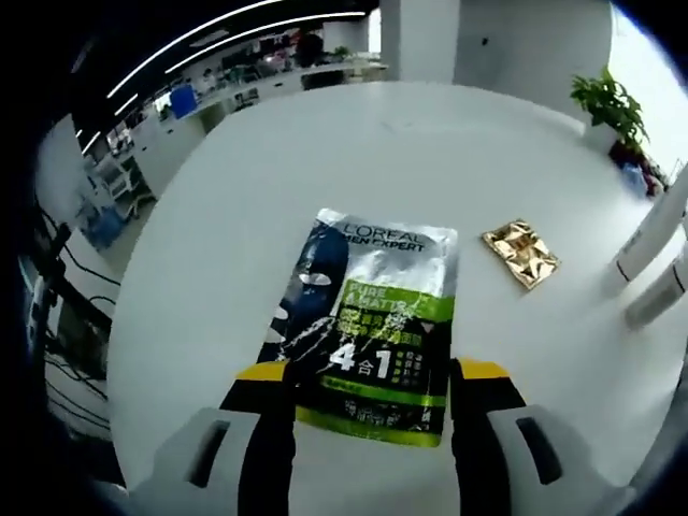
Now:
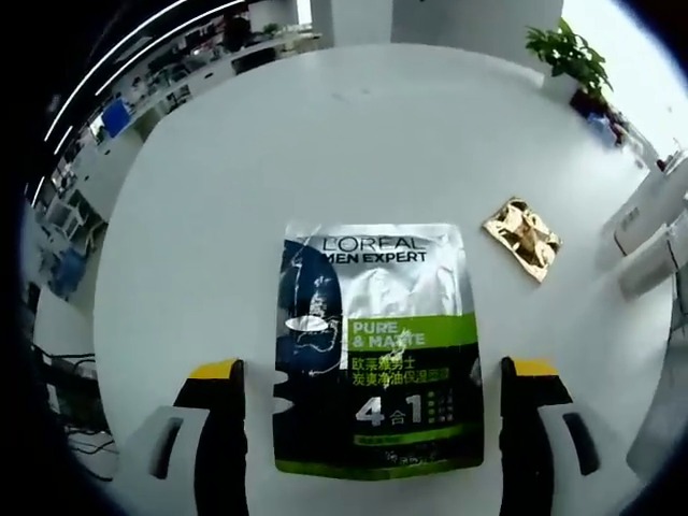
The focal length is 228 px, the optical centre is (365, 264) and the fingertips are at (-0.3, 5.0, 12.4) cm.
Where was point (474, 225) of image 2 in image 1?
[474, 235]
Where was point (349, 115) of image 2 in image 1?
[392, 140]
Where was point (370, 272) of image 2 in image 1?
[374, 252]
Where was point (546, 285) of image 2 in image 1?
[537, 296]
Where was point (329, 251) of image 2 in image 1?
[348, 233]
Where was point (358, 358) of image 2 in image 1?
[346, 310]
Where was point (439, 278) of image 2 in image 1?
[429, 266]
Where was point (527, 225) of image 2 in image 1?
[525, 241]
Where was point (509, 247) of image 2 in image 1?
[503, 257]
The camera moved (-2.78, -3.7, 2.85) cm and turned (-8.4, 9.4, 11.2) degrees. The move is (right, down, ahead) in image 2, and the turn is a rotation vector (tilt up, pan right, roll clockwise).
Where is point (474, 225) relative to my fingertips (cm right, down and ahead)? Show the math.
Match in image 1: (474, 235)
Lens distortion: small
Without the rotation = (474, 235) rotated by (8.4, -9.4, -11.2) degrees = (424, 186)
Parallax in x = 424 − 474 = -50 px
Pixels from centre = 424 − 365 = 59 px
Depth = (focal length × move right − pixels from centre × move ahead) / parallax = (228 × (-2.78) − 59 × 2.85) / (-50) = (-633.84 − 168.15) / (-50) = -801.99 / (-50) = 16.0 cm
Right of the camera ≈ 8.4 cm
Down from the camera ≈ -3.0 cm
Offset = (right, down, depth) − fingertips = (8.4, -3.0, 16.0) − (-0.3, 5.0, 12.4) = (8.7, -8.0, 3.6) cm
If I closed now, would that point be between the fingertips? no
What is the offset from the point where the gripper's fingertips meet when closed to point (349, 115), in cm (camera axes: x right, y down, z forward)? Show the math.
Match in image 1: (392, 140)
Lens distortion: too large to triangulate
Depth ≈ 22.9 cm
Right of the camera ≈ -1.9 cm
Down from the camera ≈ -17.8 cm
Offset = (right, down, depth) − fingertips = (-1.9, -17.8, 22.9) − (-0.3, 5.0, 12.4) = (-1.6, -22.8, 10.5) cm
If I closed now, would that point be between the fingertips? no
